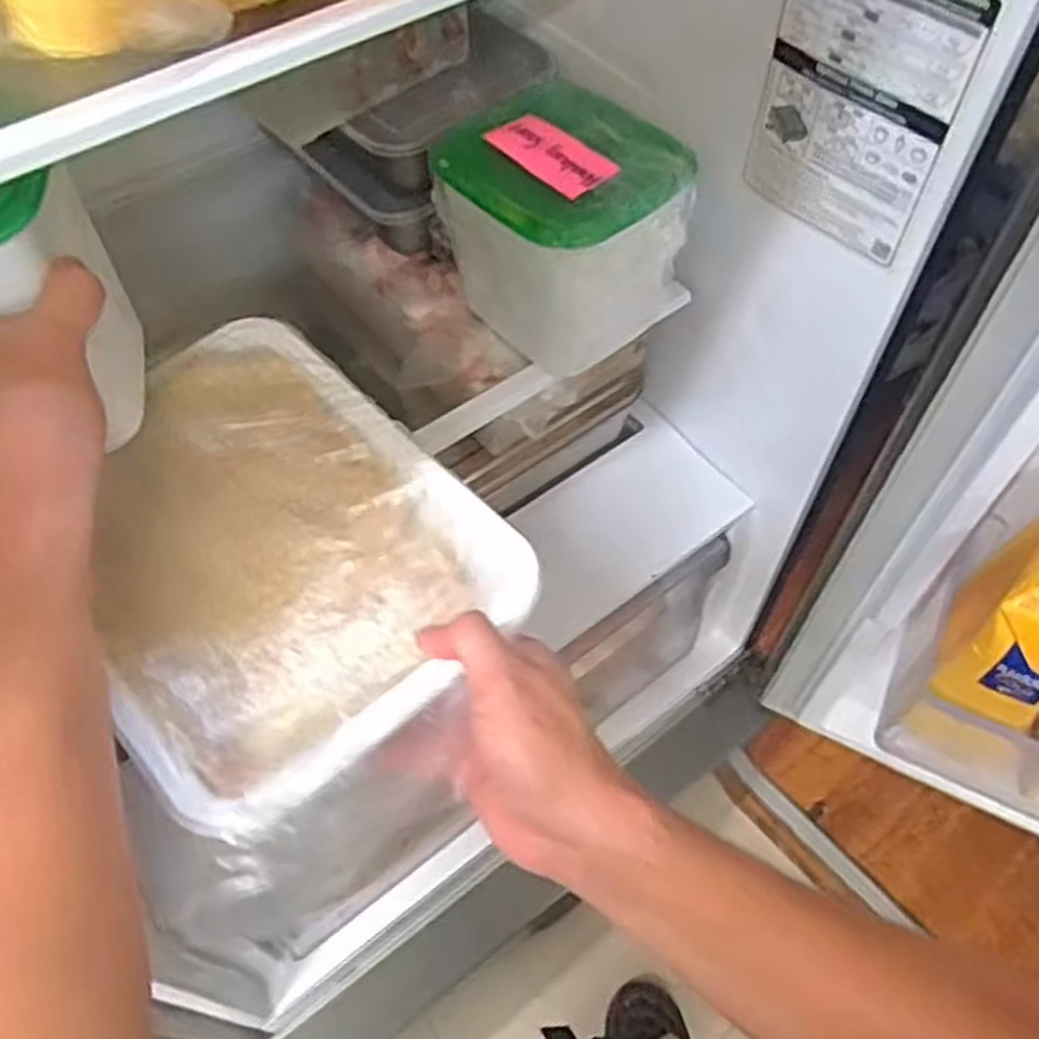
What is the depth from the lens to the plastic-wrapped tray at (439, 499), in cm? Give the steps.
Edges: (129, 759), (457, 478)
Physical size across the line of sight ≈ 20.8 cm
Apparent size = √((457 - 129)² + (759 - 478)²) = 432 px
Focal length ≈ 900 px
Depth = focal length · physical size / apparent size = 900 · 20.8 / 432 = 43.3 cm
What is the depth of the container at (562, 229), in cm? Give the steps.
Edges: (562, 81), (562, 378)
Physical size across the line of sight ≈ 18.1 cm
Apparent size = 378 - 81 = 297 px
Depth = focal length · physical size / apparent size = 900 · 18.1 / 297 = 54.8 cm
